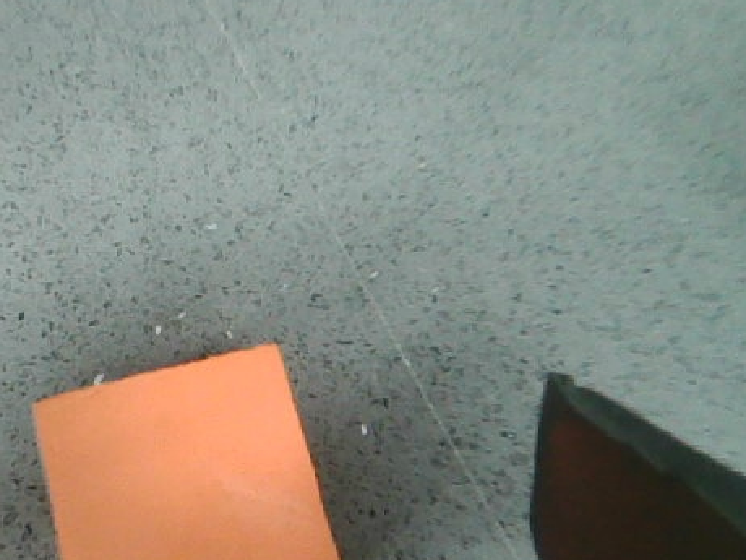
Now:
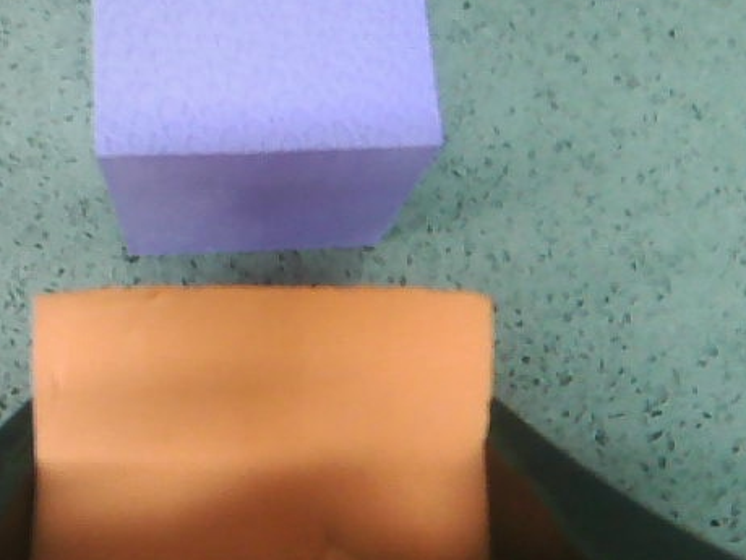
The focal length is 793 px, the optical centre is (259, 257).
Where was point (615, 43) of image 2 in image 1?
out of view
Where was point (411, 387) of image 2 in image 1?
out of view
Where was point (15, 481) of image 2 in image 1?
on the gripper
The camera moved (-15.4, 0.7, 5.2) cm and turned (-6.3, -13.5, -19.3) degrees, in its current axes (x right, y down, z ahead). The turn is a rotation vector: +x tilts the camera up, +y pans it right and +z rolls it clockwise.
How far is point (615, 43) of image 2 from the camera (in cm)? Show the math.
In image 1: out of view, so can't triangulate
Estimated depth ≈ 21.4 cm
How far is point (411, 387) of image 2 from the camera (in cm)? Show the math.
In image 1: out of view, so can't triangulate
Estimated depth ≈ 10.0 cm
